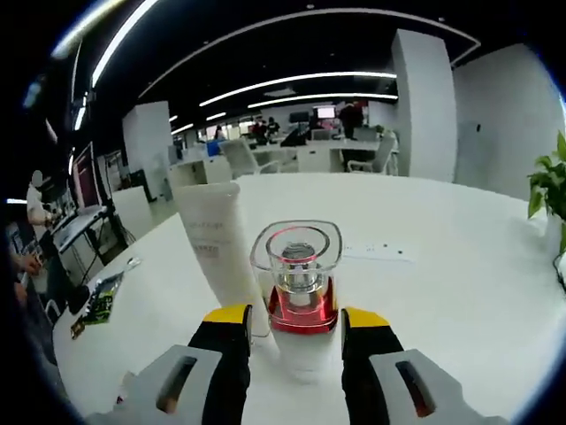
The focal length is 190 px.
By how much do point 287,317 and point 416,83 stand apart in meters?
2.761

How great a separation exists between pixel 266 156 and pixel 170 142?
2922 mm

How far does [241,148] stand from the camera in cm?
162.3

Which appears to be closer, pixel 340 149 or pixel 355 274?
pixel 355 274

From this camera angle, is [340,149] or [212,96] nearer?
[340,149]

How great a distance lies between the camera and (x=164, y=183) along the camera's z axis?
10.860 ft

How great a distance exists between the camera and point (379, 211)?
0.466 m

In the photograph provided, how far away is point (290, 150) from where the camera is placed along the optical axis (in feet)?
6.969

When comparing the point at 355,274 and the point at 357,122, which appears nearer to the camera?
the point at 355,274

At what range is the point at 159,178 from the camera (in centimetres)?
343.7

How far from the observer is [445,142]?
1694 mm

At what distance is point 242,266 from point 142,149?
4.631m

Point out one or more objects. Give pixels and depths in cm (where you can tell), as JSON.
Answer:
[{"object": "small paper", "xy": [380, 252], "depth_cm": 31.8}, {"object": "white tube", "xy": [221, 252], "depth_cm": 11.8}, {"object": "white table", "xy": [461, 292]}]

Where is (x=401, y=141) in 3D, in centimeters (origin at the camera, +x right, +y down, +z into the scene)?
(152.8, -115.8, 218.7)

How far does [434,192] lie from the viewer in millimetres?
571

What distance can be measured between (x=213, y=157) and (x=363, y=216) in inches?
102.52

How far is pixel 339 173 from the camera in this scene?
83.7cm

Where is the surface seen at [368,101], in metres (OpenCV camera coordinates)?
(1.919, -3.163, 3.896)
